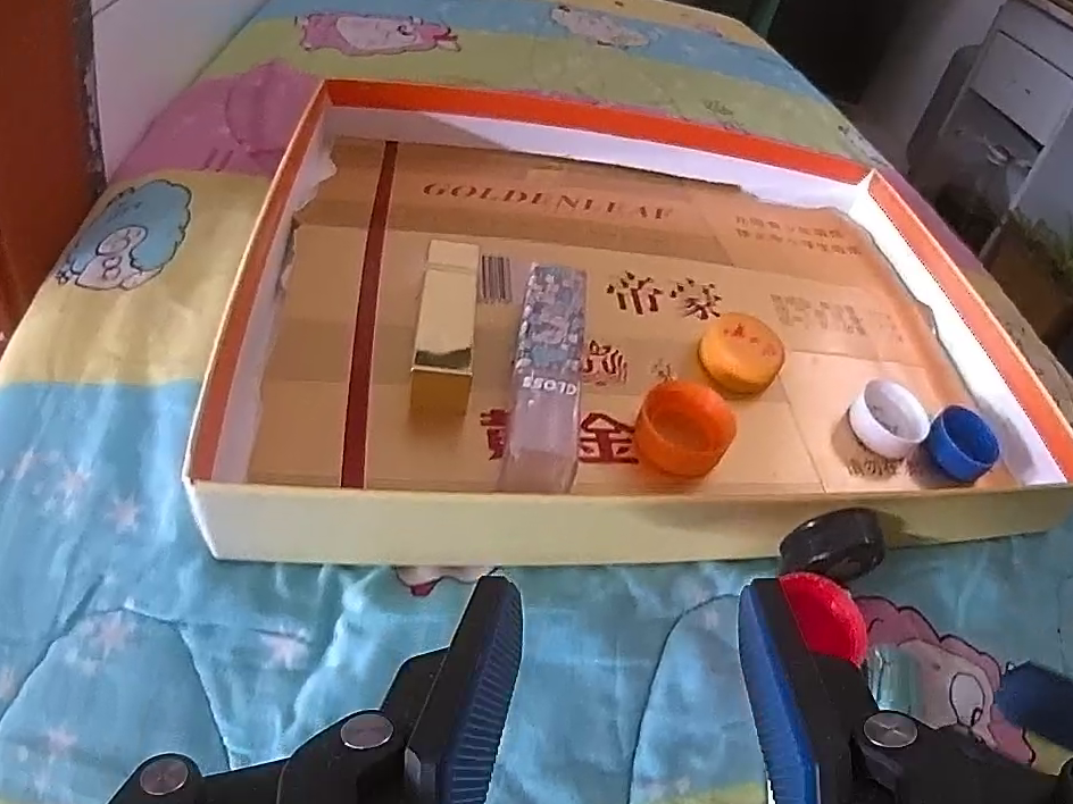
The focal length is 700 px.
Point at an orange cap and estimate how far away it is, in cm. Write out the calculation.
Location: (682, 423)
Opposite edges: (642, 404), (724, 452)
Apparent size = sqrt((724 - 642)**2 + (452 - 404)**2) = 95 px
Physical size ~ 3.0 cm
Distance = focal length * physical size / apparent size = 700 * 3.0 / 95 = 22.1 cm
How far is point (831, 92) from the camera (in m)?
2.30
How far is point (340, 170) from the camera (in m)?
0.27
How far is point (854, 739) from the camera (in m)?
0.08
